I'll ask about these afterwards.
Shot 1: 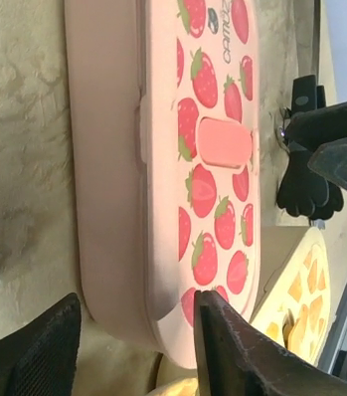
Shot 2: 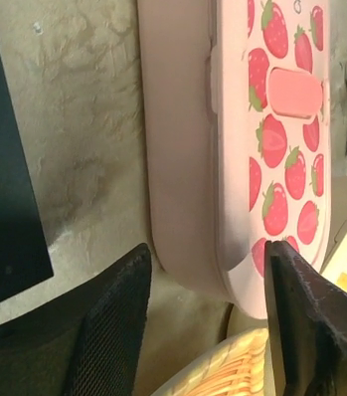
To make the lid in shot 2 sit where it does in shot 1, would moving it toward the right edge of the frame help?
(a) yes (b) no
b
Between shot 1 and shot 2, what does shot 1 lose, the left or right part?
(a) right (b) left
b
